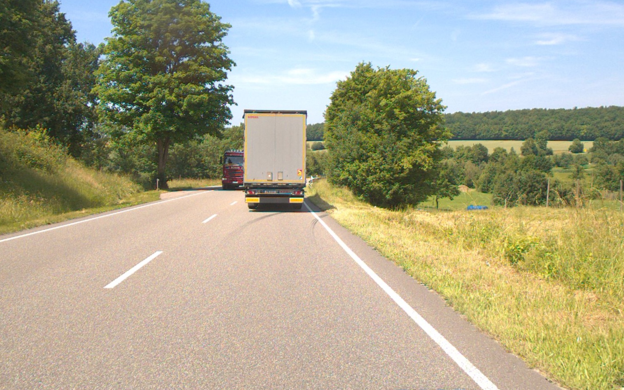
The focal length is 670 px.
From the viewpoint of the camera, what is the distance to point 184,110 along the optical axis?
2249 inches

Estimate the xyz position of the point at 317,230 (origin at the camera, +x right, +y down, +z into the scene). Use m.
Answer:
(0.14, 0.91, 17.94)

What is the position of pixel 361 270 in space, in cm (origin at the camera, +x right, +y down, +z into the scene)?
(79, 114, 1065)

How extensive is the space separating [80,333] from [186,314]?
117 cm

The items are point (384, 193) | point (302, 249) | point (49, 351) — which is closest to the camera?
point (49, 351)

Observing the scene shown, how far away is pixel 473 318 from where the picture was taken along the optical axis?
7184mm

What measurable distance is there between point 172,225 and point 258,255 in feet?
24.5

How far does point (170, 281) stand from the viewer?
9.29m

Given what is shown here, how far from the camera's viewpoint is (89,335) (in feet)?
20.5

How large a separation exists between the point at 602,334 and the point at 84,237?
12.4m

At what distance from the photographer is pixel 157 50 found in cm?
5726

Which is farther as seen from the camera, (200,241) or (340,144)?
(340,144)

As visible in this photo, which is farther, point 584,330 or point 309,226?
point 309,226

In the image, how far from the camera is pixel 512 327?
6489mm

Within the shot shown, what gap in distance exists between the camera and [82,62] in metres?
61.1

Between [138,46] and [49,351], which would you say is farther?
[138,46]

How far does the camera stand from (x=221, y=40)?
63.1 m

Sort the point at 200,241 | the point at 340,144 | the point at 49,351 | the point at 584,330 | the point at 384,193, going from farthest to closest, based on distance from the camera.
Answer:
the point at 340,144, the point at 384,193, the point at 200,241, the point at 584,330, the point at 49,351

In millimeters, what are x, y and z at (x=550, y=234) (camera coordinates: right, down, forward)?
(3751, 595, 10596)

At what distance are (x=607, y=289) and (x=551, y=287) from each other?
2.76 ft

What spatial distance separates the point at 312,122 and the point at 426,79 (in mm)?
33389

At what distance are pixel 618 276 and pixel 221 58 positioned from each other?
179 ft

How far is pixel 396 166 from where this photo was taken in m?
51.4
